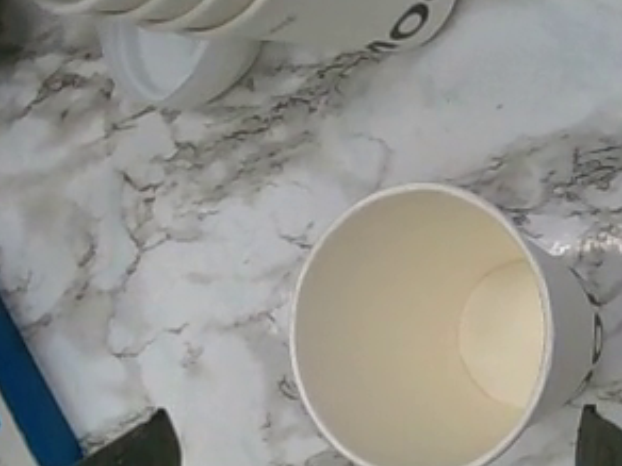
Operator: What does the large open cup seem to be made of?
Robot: Paper or thin card
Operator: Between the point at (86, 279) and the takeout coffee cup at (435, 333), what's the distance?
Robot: 22.8 centimeters
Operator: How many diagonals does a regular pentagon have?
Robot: A regular pentagon has five diagonals.
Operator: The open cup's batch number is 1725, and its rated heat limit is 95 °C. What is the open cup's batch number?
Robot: The open cup's batch number is 1725.
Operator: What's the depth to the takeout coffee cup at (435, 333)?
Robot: 33.7 centimeters
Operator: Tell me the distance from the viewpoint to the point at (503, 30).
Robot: 35.9 centimeters
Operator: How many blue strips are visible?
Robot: Just one
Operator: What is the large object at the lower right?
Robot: An empty cup
